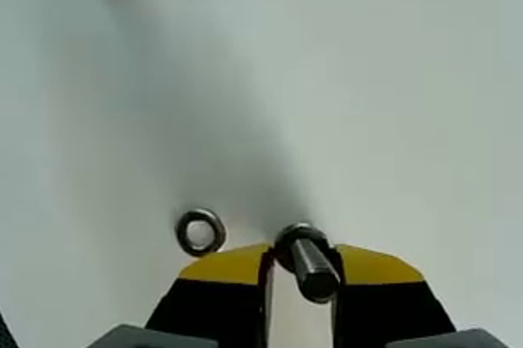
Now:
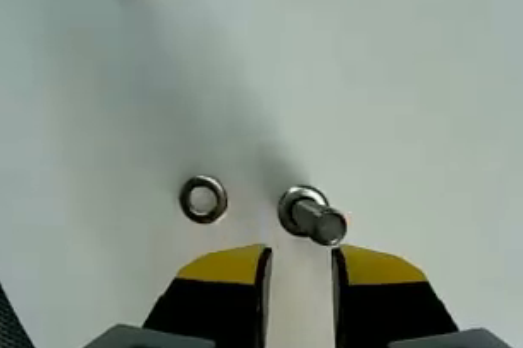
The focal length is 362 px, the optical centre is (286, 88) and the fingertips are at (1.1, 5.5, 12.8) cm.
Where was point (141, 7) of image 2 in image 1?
[139, 26]
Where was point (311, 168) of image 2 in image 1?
[314, 176]
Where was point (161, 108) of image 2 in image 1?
[158, 132]
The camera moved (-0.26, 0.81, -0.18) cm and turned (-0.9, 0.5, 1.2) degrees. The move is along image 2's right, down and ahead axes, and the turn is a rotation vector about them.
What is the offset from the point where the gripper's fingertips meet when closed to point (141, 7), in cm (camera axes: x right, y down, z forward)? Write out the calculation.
In image 1: (139, 26)
Lens distortion: too large to triangulate
Depth: about 15.6 cm
Right of the camera: about -6.8 cm
Down from the camera: about -3.8 cm
Offset = (right, down, depth) - fingertips = (-6.8, -3.8, 15.6) - (1.1, 5.5, 12.8) = (-7.9, -9.3, 2.8) cm
Is that point where the fingertips would close? no
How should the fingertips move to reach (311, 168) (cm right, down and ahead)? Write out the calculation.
In image 1: (314, 176)
Lens distortion: too large to triangulate
Depth: about 14.3 cm
Right of the camera = (x - centre x) * depth / focal length = (311 - 286) * 14.3 / 362 = 1.0 cm
Down from the camera = (y - centre y) * depth / focal length = (168 - 88) * 14.3 / 362 = 3.2 cm
Offset = (right, down, depth) - fingertips = (1.0, 3.2, 14.3) - (1.1, 5.5, 12.8) = (-0.1, -2.3, 1.5) cm
Is that point where the fingertips would close? no
